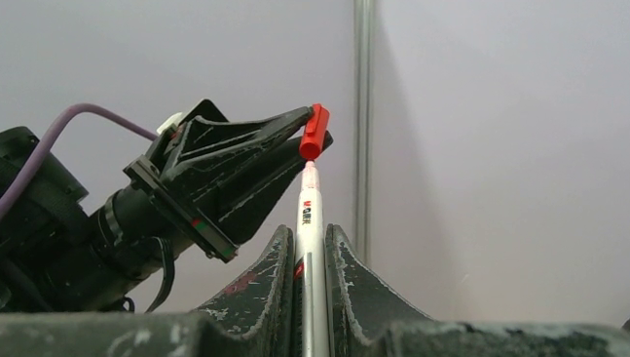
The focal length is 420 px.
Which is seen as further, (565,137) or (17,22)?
(565,137)

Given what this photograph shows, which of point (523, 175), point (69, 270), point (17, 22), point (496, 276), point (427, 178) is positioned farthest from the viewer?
point (427, 178)

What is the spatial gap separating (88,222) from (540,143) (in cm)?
67.3

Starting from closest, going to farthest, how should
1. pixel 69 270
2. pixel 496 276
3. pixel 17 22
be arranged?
pixel 69 270 → pixel 17 22 → pixel 496 276

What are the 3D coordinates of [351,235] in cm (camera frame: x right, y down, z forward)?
(8.5, 13.3, 98.8)

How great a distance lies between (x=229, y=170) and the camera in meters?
0.230

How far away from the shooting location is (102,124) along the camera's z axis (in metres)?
0.638

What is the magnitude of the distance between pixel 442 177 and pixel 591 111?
0.930ft

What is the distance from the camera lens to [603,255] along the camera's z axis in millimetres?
631

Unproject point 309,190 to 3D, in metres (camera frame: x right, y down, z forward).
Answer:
(-0.002, 0.005, 0.168)

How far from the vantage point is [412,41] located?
0.864m

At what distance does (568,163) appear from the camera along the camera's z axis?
660 millimetres

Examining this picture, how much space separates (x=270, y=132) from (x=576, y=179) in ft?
2.003

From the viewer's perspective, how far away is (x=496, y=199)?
2.474 feet

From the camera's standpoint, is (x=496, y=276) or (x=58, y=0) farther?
(x=496, y=276)

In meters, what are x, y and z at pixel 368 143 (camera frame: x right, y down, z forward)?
(0.124, -0.080, 0.971)

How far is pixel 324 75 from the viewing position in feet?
2.965

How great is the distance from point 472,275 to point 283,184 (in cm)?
67.1

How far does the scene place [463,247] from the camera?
2.657ft

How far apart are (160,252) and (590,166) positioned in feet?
2.110

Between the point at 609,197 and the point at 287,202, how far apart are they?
554 millimetres

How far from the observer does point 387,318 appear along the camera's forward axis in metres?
0.074

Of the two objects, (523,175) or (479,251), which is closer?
(523,175)
